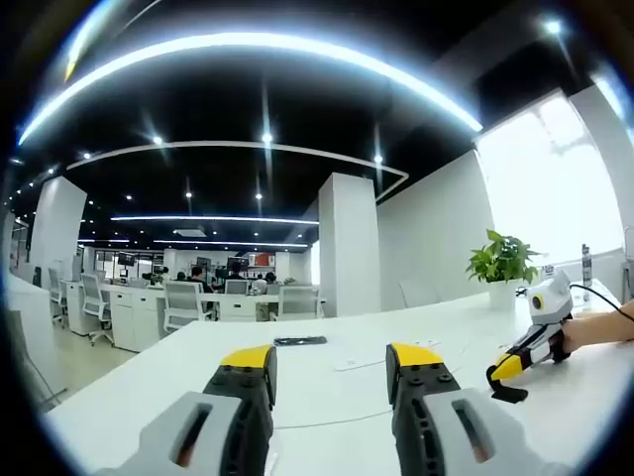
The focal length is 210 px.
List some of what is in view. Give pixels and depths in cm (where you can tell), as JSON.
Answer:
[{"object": "black strap", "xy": [507, 392]}, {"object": "long white strip", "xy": [357, 362], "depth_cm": 38.9}, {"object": "potted plant", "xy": [503, 260], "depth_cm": 63.9}, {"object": "wire", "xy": [328, 423]}]

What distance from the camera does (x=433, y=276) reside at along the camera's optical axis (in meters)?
2.766

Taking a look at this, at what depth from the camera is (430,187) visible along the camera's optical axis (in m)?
2.892

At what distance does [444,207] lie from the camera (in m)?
2.638

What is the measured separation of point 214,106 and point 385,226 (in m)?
3.512

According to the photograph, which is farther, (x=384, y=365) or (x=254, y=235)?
(x=254, y=235)

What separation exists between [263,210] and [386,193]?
2664mm

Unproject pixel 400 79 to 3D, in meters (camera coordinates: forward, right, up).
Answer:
(1.360, 0.675, 1.568)

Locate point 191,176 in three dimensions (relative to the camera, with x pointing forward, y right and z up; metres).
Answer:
(3.052, -2.462, 1.352)

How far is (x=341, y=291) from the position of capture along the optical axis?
2687mm

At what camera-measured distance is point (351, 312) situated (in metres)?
2.670

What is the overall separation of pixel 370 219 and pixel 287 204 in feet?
6.518

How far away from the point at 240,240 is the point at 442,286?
15.266 ft

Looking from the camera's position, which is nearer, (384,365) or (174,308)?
(384,365)

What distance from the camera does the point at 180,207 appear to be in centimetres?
402.1

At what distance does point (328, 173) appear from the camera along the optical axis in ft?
10.814

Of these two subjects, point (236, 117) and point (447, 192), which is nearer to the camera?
point (236, 117)

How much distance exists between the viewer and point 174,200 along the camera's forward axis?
3.727 metres
